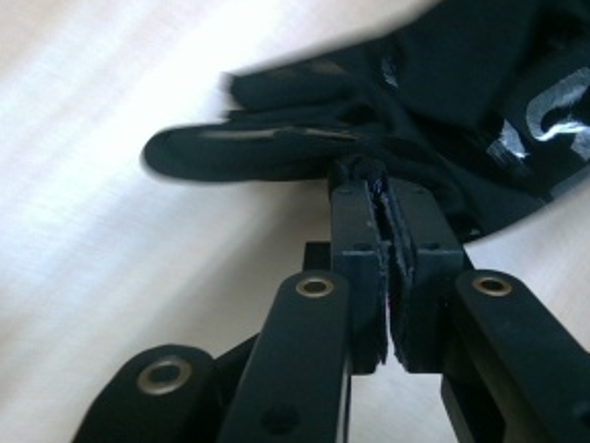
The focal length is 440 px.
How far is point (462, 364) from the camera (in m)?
0.079
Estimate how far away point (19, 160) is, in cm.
14.2
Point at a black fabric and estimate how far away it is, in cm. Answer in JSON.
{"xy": [531, 58], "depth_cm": 15.1}
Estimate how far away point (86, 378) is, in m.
0.131
